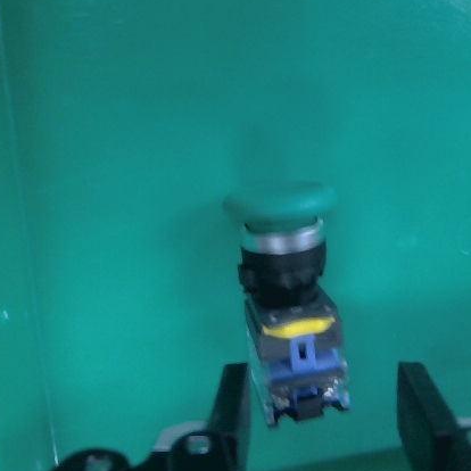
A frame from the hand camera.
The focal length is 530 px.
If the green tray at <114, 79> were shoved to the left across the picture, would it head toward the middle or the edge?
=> The edge
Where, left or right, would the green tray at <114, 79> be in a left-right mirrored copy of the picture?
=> Right
